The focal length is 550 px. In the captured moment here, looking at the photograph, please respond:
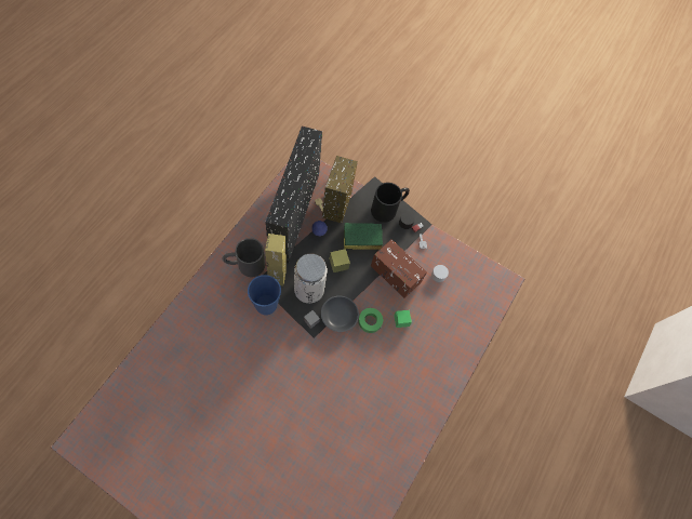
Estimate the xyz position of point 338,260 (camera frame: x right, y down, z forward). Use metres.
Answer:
(-0.019, 0.001, 1.409)

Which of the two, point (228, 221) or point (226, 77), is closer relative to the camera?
point (228, 221)

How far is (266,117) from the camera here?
2367 millimetres

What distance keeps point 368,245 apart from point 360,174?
891mm

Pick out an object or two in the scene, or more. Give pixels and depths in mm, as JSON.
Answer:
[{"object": "bowl", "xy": [340, 314], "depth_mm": 1390}, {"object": "box", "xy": [398, 268], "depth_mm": 1377}, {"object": "cube", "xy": [340, 261], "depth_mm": 1408}]

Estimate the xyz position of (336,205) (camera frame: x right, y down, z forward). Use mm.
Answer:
(-25, -139, 1422)

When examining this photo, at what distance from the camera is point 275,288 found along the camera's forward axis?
52.74 inches

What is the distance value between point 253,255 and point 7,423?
3.632ft

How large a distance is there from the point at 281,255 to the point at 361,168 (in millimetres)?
1149

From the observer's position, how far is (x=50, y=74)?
7.759 feet

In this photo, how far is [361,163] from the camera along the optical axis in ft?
7.580

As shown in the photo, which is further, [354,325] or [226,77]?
[226,77]

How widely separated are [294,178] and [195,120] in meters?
1.222

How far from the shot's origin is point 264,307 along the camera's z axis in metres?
1.289

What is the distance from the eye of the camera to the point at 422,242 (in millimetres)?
1494

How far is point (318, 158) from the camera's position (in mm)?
1439

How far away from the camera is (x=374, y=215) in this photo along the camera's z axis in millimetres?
1504

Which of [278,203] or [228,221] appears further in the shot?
[228,221]
